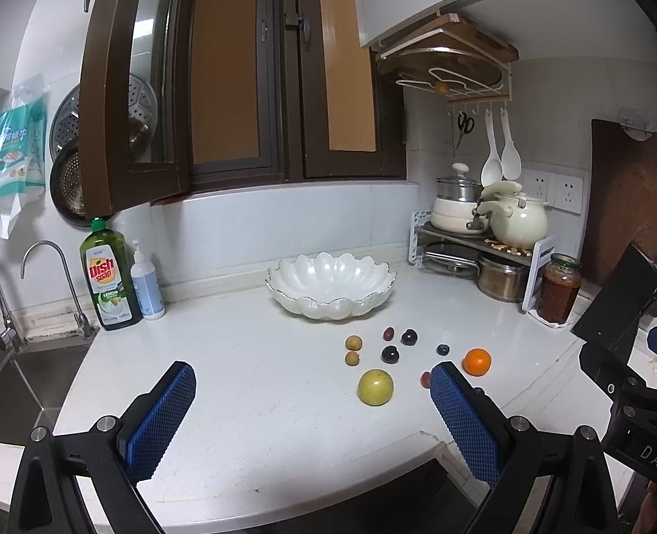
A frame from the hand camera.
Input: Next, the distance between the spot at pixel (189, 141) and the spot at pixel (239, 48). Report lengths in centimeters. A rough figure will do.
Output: My estimate is 34 cm.
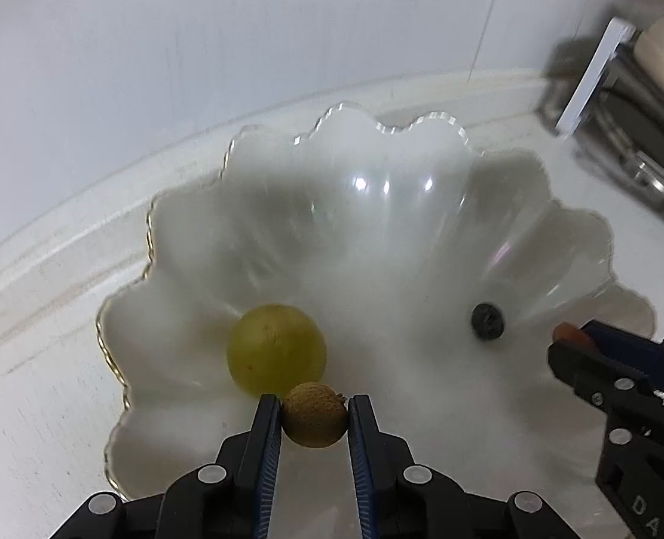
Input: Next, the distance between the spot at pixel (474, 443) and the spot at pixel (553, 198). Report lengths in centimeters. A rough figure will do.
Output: My estimate is 16 cm.
